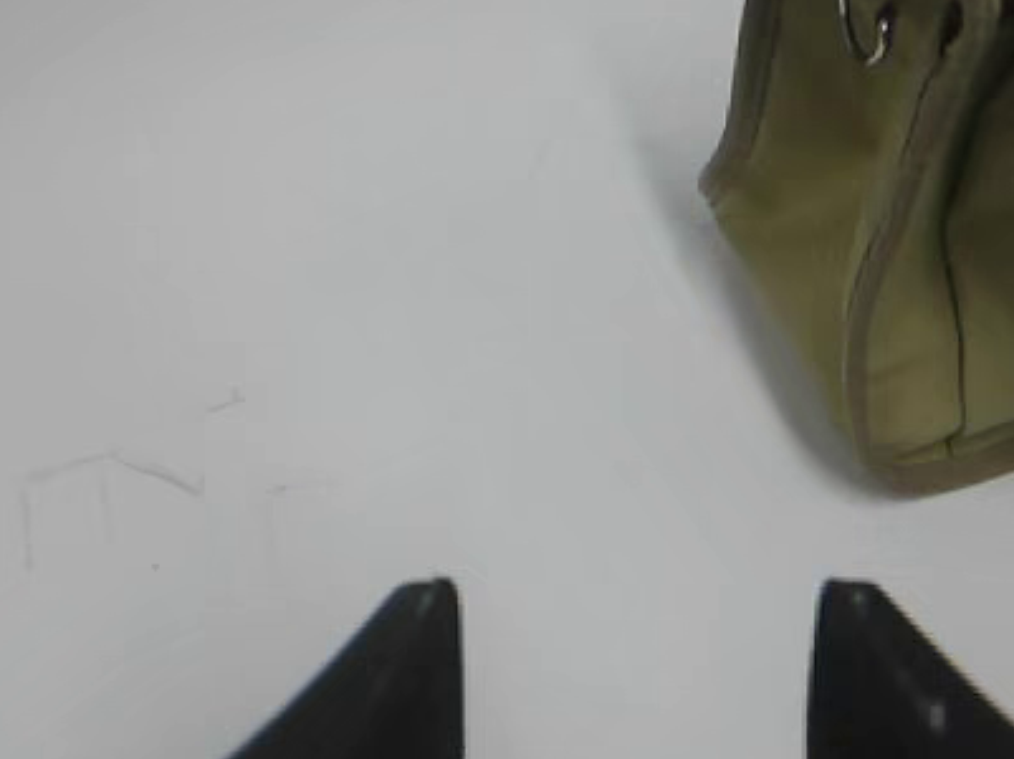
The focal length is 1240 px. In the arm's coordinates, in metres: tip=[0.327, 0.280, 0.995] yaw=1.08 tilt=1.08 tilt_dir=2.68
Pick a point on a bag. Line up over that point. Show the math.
Bag: at (989, 259)
Where the gripper would land: below the image
Offset right in the image ≈ 0.105 m
Offset up in the image ≈ 0.218 m
Image right, in the arm's axes = (cos(yaw), sin(yaw)) = (cos(1.08), sin(1.08)) = (0.471, 0.882)
Image up, in the arm's axes = (-sin(yaw), cos(yaw)) = (-0.882, 0.471)
Move = offset right × image right + offset up × image up = 0.105 × (0.471, 0.882) + 0.218 × (-0.882, 0.471) = (-0.143, 0.195) m
Goal = tip + move = (0.327, 0.280) + (-0.143, 0.195) = (0.184, 0.475) m
Length of the move = √((-0.143)² + 0.195²) = 0.242 m
Lined up before moving (within 0.02 m)? 0.242 ≥ 0.02, so no
